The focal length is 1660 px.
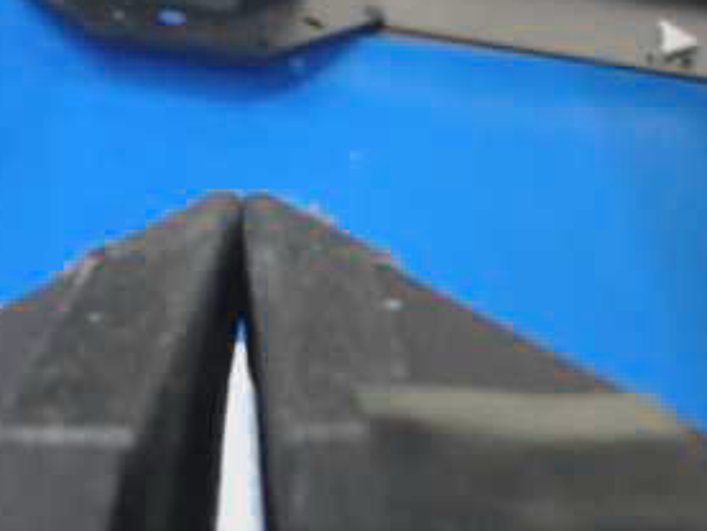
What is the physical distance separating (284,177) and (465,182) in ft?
0.281

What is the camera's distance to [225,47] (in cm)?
75.7

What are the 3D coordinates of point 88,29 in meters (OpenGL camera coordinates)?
(-0.121, 0.108, -0.749)

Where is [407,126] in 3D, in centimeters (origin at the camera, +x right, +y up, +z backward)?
(2.5, 6.5, -78.0)

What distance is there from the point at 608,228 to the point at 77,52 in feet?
0.848

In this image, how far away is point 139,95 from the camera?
0.753 m

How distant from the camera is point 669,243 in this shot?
2.427 feet

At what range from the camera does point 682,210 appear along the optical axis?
768mm

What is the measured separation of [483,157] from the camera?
772 mm

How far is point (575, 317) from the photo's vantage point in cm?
67.6

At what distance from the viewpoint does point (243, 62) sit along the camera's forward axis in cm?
77.1

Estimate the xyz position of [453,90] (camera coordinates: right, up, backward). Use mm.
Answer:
(49, 86, -819)

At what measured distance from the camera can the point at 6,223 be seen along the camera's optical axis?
0.647 meters

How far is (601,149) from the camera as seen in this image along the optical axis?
800 mm
